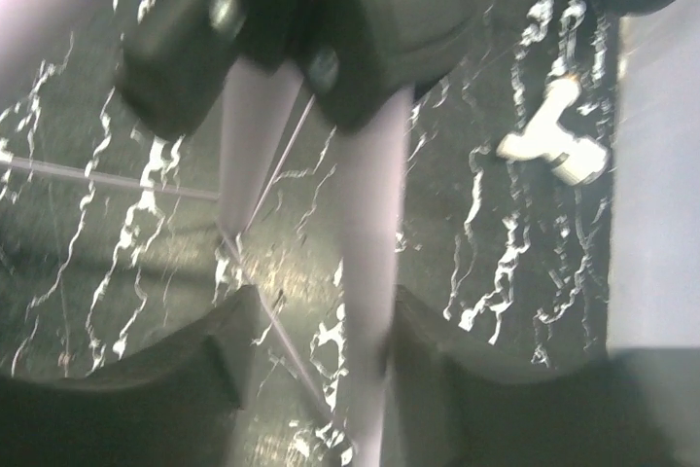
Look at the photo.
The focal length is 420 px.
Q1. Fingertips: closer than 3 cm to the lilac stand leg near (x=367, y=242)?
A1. no

